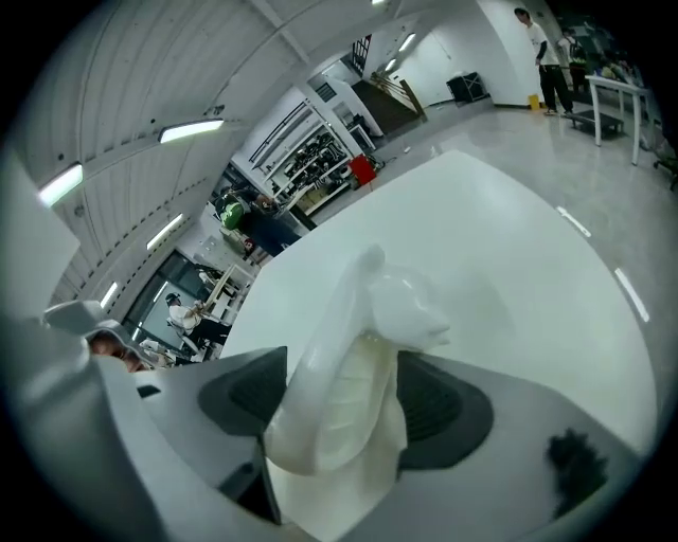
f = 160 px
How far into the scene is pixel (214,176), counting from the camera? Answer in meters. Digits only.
3.12
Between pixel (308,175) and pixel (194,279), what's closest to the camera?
pixel (308,175)
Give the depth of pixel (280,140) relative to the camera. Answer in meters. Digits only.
2.51
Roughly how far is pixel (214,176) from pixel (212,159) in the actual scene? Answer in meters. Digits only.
0.70
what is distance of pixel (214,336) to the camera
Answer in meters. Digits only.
2.42
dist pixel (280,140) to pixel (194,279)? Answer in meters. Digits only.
4.31
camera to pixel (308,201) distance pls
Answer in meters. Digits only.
3.50
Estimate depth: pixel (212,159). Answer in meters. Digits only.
2.54
